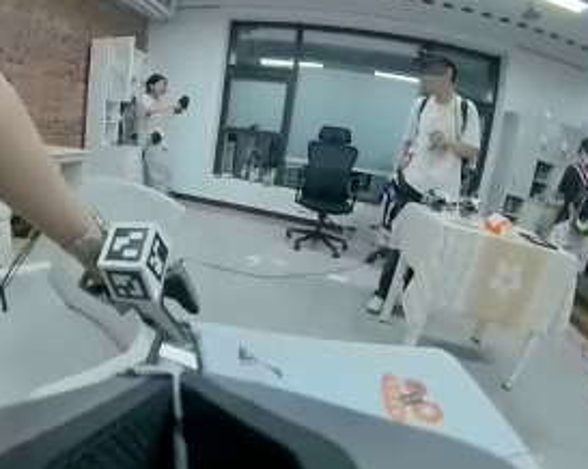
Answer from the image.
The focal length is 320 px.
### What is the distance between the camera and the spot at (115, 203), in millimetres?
765mm.

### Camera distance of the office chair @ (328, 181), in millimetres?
3412mm.

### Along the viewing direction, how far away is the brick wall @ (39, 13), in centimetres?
183.5cm.

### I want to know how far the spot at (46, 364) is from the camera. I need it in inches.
25.2in.

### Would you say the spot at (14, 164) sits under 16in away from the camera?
Yes.

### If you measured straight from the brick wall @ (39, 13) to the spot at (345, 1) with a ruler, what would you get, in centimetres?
324.3cm.

